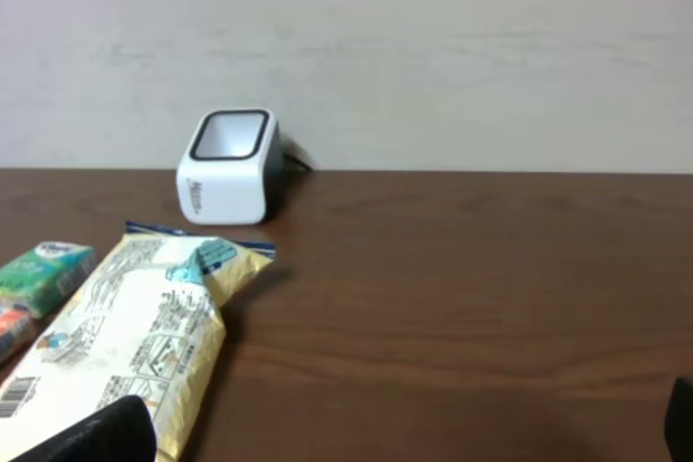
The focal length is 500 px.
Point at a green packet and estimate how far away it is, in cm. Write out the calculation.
Position in the image: (39, 278)
Edges: (6, 303), (91, 246)
Size in pixels = √((91 - 6)² + (303 - 246)²) = 102 px
Real size ≈ 7.7 cm
Depth = focal length × real size / size in pixels = 500 × 7.7 / 102 = 37.7 cm
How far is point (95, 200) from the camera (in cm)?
57.0
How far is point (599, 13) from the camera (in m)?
0.501
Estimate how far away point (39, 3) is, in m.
0.553
